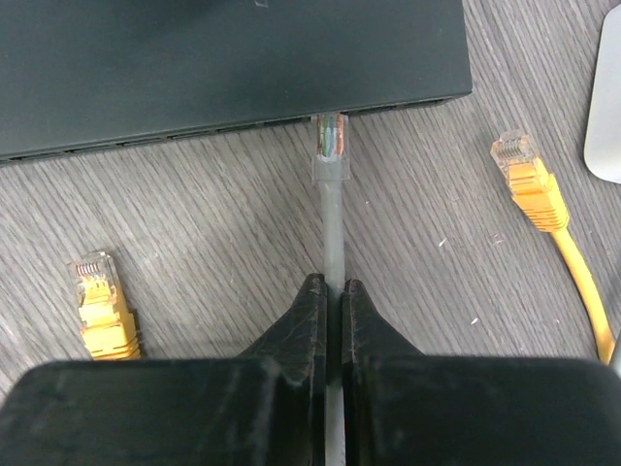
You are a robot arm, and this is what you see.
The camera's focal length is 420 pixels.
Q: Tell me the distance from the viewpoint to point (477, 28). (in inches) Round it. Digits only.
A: 6
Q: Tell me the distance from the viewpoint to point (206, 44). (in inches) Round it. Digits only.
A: 5
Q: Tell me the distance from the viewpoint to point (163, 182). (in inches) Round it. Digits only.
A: 6
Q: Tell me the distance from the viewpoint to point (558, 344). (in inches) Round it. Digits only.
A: 7
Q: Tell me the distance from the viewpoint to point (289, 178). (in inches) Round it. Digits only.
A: 6
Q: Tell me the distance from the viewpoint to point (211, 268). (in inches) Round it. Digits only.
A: 6
